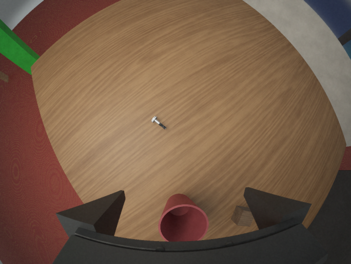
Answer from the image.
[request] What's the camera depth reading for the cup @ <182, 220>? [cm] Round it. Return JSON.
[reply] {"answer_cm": 25}
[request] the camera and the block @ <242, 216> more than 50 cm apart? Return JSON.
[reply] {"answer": false}
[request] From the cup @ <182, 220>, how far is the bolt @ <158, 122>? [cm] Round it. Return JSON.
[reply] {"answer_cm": 20}
